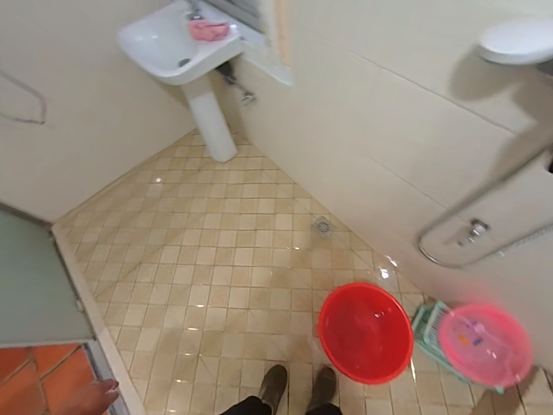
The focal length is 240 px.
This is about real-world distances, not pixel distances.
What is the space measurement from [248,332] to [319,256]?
519mm

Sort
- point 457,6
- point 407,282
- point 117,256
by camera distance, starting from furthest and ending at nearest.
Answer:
point 117,256, point 407,282, point 457,6

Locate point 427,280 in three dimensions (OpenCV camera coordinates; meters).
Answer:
(0.728, 0.353, 1.177)

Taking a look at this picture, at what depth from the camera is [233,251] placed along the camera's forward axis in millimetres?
1361

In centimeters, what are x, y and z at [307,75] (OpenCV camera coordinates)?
(12.0, -51.2, 94.6)

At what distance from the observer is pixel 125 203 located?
152.0cm

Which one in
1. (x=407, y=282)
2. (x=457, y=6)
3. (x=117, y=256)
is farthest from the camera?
(x=117, y=256)

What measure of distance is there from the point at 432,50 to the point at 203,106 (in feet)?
3.590

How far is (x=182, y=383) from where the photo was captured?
3.662 ft

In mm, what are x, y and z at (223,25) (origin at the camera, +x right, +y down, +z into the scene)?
(-208, -711, 954)

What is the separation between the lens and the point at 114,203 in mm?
1539

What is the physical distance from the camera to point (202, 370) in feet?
3.720

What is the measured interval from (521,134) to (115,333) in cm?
165.0

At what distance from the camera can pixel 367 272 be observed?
1244mm

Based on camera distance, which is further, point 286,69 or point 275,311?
point 275,311

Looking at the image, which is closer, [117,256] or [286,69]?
[286,69]

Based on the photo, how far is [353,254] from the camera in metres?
1.293

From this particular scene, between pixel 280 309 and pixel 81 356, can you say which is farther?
pixel 81 356

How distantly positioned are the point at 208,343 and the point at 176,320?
0.197 m

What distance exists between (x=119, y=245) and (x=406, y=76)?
164.3 centimetres

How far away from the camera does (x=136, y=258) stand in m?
1.373

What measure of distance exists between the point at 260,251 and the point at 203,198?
511 millimetres

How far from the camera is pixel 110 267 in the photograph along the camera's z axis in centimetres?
136.0
